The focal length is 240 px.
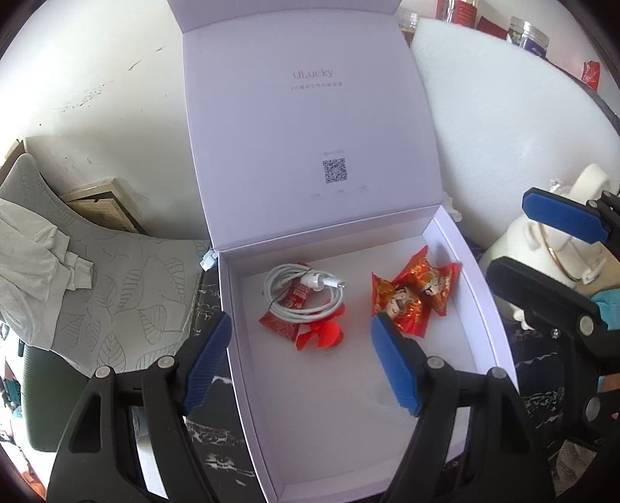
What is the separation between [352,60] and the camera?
0.163 meters

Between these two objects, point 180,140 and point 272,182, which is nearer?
point 272,182

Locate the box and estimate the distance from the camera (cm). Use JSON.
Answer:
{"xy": [247, 386], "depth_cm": 16.3}

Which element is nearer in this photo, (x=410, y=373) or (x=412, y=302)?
(x=410, y=373)

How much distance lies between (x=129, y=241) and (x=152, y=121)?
0.398 meters

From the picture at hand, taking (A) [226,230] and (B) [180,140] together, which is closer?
(A) [226,230]

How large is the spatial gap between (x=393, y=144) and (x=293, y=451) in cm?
29.0

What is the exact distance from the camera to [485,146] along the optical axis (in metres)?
0.168

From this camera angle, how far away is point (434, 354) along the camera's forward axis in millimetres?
190

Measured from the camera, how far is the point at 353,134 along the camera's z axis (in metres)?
0.181

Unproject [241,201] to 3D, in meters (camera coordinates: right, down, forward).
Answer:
(-0.049, -0.038, 0.185)

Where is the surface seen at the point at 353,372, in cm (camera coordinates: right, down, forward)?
(4.6, 11.2, 19.0)

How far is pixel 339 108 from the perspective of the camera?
0.572ft

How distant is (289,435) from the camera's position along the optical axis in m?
0.163

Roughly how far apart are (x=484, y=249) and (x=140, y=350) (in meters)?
0.717

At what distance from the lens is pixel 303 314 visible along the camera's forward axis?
18.6 centimetres

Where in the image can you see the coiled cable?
(302,292)

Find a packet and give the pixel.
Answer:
[280,325]

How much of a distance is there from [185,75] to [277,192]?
14.3 centimetres

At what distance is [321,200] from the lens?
19.3 centimetres
